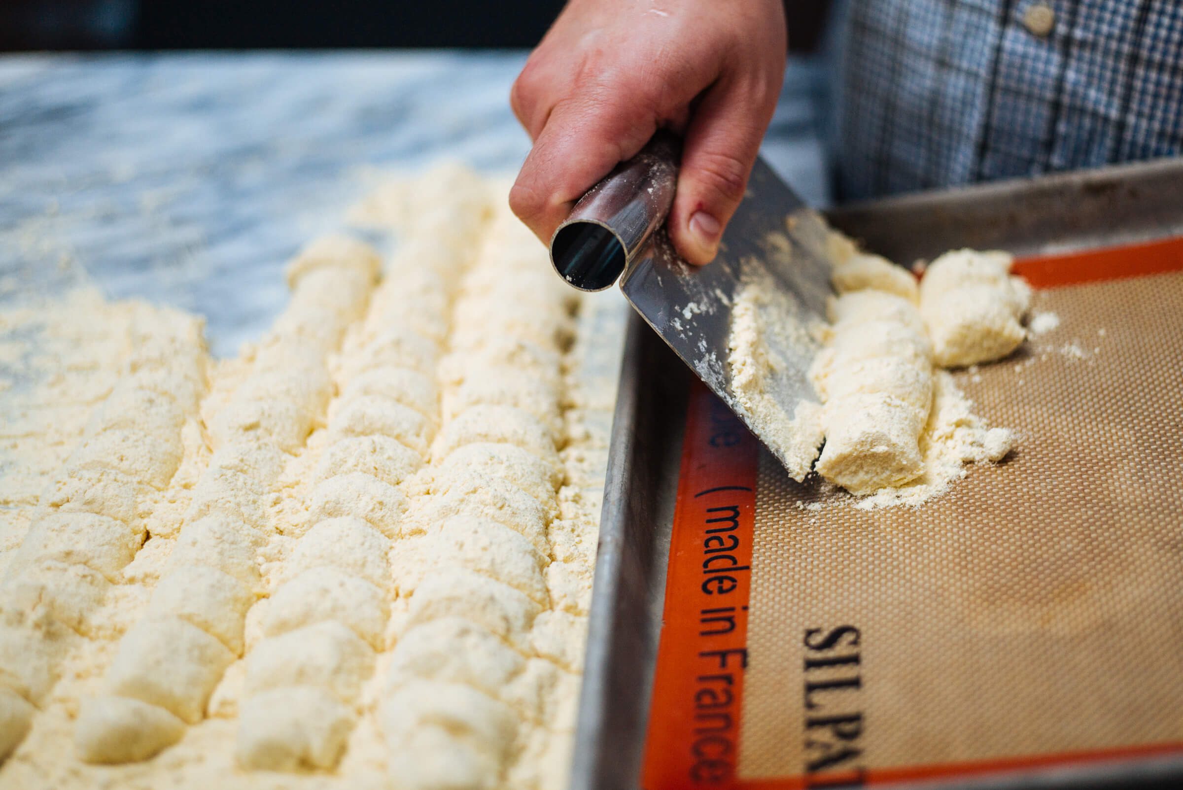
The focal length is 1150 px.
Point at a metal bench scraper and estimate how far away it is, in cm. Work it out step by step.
Location: (711, 289)
Opposite edges: (583, 196), (813, 345)
Size in pixels = sqrt((813 - 583)**2 + (345 - 196)**2) = 274 px
Real size ~ 9.0 cm
Distance = focal length * real size / size in pixels = 1150 * 9.0 / 274 = 37.8 cm
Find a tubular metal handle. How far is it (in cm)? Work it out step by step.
Location: (616, 217)
Opposite edges: (567, 280), (678, 140)
Size in pixels = sqrt((678 - 567)**2 + (280 - 140)**2) = 179 px
Real size ~ 5.7 cm
Distance = focal length * real size / size in pixels = 1150 * 5.7 / 179 = 36.6 cm
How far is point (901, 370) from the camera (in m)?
0.391
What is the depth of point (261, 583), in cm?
36.1
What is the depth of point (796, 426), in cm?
38.5
